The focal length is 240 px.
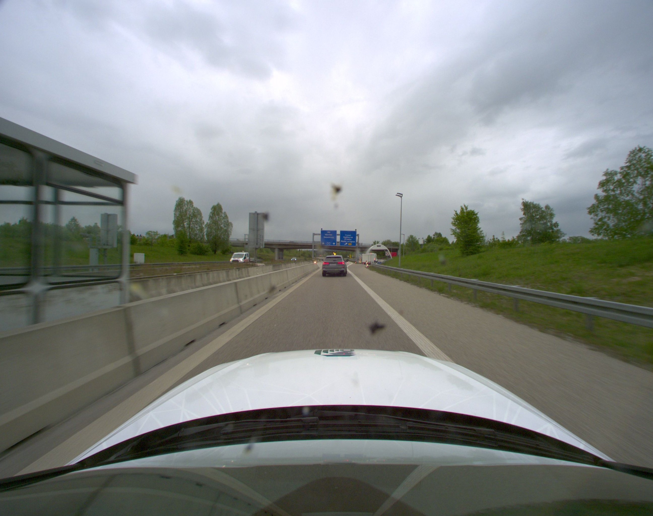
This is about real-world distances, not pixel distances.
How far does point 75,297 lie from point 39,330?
0.88 m

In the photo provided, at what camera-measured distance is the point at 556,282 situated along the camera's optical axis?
402 inches

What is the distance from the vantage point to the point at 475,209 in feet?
96.9

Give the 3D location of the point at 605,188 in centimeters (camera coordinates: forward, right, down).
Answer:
(2163, 2428, -598)

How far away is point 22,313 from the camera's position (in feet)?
8.20

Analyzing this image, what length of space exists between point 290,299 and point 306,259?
49.5 meters

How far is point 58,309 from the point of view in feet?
9.27

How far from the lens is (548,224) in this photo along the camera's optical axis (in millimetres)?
46310

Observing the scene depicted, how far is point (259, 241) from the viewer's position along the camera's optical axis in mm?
22818

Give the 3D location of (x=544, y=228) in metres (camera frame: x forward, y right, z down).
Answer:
(44.52, 38.81, -5.01)

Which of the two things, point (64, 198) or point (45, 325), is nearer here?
point (45, 325)

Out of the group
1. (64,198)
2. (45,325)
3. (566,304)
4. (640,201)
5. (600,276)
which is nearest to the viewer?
(45,325)

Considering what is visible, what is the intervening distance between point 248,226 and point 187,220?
47.0 meters

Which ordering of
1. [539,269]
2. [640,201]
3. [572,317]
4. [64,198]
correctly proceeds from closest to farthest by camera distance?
1. [64,198]
2. [572,317]
3. [539,269]
4. [640,201]

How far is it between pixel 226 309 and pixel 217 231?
219 ft

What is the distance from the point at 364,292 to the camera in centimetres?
1070

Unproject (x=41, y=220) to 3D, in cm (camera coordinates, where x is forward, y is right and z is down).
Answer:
(265, -314, -39)

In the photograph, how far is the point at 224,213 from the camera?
70.0m

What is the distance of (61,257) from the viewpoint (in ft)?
12.5

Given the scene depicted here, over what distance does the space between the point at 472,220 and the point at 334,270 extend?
18.7m

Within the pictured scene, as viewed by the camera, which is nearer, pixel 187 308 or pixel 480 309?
pixel 187 308

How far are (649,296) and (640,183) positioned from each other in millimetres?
20271

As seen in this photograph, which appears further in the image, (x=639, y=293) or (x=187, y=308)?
(x=639, y=293)
